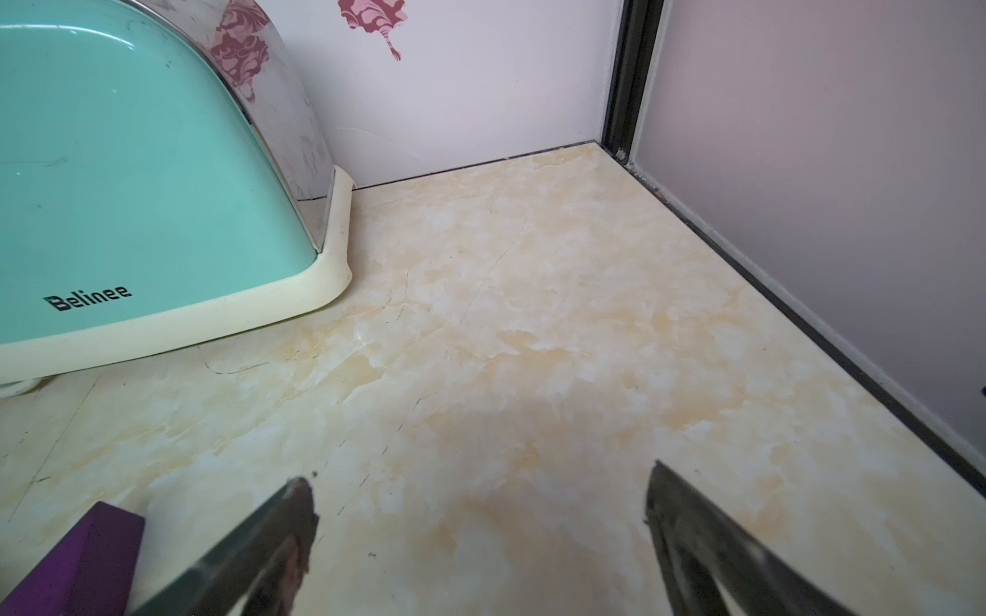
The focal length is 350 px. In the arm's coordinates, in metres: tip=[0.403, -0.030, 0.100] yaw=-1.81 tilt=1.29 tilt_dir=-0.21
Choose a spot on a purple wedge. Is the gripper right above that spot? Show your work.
Purple wedge: pixel (80, 565)
Spot straight below the gripper: (502, 575)
Gap right in the image: about -0.175 m
Gap up in the image: about -0.003 m
Image right, in the arm's axes = (cos(yaw), sin(yaw)) = (cos(-1.81), sin(-1.81)) = (-0.237, -0.972)
Image up, in the arm's axes = (-sin(yaw), cos(yaw)) = (0.972, -0.237)
Move = gap right * image right + gap up * image up = -0.175 * (-0.237, -0.972) + (-0.003) * (0.972, -0.237) = (0.039, 0.171) m
New position = tip + move = (0.403, -0.030) + (0.039, 0.171) = (0.442, 0.141) m
Distance to move = sqrt(0.039^2 + 0.171^2) = 0.175 m
Lined up (within 0.02 m)? 0.175 >= 0.02, so no
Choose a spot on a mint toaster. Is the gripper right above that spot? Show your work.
Mint toaster: pixel (133, 186)
Spot straight below the gripper: (502, 575)
Gap right in the image: about -0.187 m
Gap up in the image: about 0.135 m
Image right, in the arm's axes = (cos(yaw), sin(yaw)) = (cos(-1.81), sin(-1.81)) = (-0.237, -0.972)
Image up, in the arm's axes = (-sin(yaw), cos(yaw)) = (0.972, -0.237)
Move = gap right * image right + gap up * image up = -0.187 * (-0.237, -0.972) + 0.135 * (0.972, -0.237) = (0.176, 0.150) m
New position = tip + move = (0.403, -0.030) + (0.176, 0.150) = (0.579, 0.120) m
Distance to move = sqrt(0.176^2 + 0.150^2) = 0.231 m
Lined up (within 0.02 m)? 0.231 >= 0.02, so no
